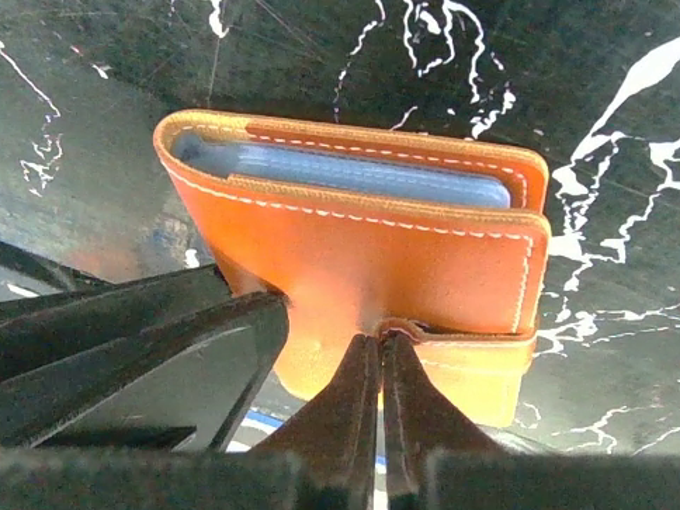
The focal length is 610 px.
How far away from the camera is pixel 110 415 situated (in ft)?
0.38

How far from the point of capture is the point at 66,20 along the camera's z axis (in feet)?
0.38

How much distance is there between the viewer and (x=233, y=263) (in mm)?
151

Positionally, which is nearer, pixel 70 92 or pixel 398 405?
pixel 398 405

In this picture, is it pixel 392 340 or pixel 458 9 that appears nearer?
pixel 458 9

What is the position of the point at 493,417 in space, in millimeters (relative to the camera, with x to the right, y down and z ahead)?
(44, 46, 169)

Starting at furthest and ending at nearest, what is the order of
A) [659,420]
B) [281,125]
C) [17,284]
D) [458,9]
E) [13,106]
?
[17,284]
[659,420]
[13,106]
[281,125]
[458,9]

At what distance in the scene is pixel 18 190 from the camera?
175 mm

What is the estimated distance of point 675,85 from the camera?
87 mm

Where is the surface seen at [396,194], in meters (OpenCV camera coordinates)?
(0.011, -0.012, 0.118)

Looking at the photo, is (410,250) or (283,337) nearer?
(410,250)

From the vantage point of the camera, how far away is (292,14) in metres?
0.10

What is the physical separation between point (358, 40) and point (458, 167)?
0.101 ft

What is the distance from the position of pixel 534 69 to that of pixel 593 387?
0.379ft

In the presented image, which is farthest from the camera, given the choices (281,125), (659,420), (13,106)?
(659,420)

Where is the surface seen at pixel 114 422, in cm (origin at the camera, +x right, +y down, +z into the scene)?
(-4.1, 3.1, 11.6)

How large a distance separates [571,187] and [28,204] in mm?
148

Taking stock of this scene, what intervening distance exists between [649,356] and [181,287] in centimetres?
12.2

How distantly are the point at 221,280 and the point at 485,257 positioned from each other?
0.08 m

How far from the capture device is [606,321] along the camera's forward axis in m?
0.14

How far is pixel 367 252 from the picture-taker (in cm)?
13.0

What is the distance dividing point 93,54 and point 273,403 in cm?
19.5

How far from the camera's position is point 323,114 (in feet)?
0.38
